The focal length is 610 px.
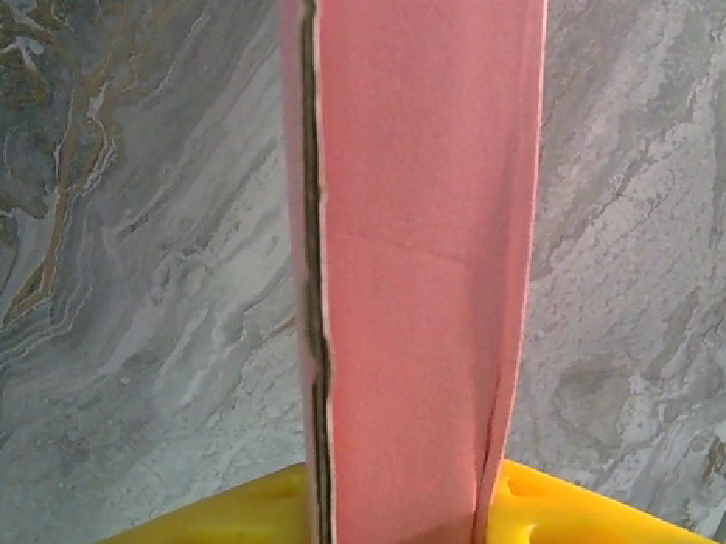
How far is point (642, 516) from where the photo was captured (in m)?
0.069

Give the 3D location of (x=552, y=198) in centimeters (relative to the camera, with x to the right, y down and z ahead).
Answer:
(6.3, -2.5, 20.0)

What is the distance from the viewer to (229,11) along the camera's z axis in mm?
180

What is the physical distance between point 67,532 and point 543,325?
172 millimetres

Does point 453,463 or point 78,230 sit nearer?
point 453,463

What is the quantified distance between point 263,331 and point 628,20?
15.5 centimetres

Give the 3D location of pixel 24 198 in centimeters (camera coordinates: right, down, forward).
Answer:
(-10.0, -2.2, 18.3)

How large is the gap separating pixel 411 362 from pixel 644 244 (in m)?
0.172

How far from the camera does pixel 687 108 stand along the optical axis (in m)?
0.200

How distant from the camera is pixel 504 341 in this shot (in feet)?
0.214

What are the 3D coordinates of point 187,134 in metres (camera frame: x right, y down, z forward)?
(-0.053, -0.041, 0.185)

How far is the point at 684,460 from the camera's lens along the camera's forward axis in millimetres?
224

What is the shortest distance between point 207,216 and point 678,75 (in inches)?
6.33

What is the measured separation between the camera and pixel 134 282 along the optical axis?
191mm

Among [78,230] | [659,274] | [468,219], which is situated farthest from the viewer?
[659,274]

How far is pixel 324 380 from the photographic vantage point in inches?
2.43

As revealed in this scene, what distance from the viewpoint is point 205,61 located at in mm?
182

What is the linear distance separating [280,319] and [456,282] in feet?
0.462

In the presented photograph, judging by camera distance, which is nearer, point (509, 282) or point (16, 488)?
point (509, 282)

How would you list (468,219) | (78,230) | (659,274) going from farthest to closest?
(659,274)
(78,230)
(468,219)

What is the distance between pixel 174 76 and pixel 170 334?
0.258 ft

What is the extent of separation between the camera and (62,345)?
0.192 meters
